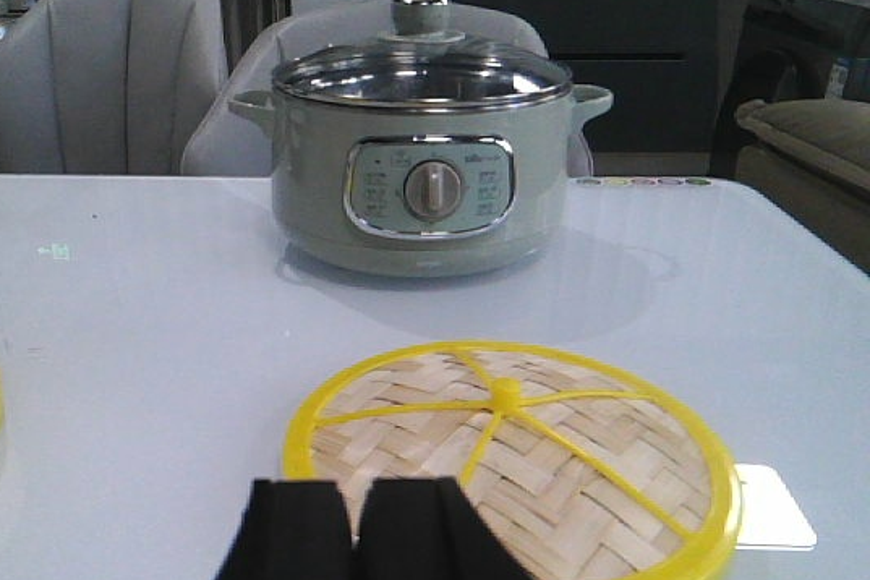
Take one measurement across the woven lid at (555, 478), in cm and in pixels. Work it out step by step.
Actual span ~ 21.5 cm
Opposite edges: (330, 380), (728, 554)
Span in pixels = sqrt((728 - 330)**2 + (554 - 380)**2) = 434 px
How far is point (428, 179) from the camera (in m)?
0.553
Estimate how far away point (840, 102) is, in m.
1.474
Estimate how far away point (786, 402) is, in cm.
47.3
